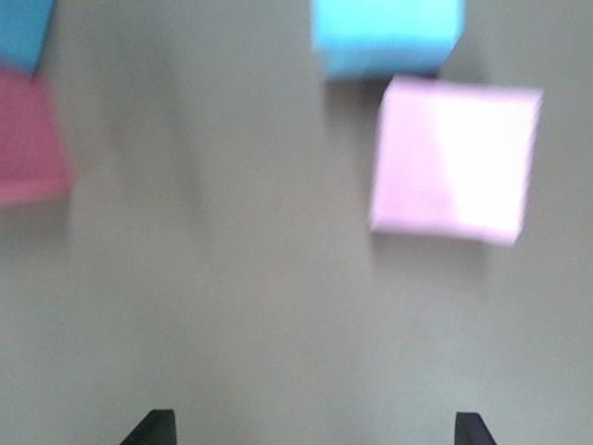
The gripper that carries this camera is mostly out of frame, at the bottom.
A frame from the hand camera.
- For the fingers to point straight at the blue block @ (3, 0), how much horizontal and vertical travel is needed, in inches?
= 6.0 left, 7.0 up
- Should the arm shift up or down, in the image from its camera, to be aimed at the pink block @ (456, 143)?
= up
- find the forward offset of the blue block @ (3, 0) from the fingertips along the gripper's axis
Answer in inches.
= 2.9
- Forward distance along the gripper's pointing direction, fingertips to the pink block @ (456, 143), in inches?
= 1.8
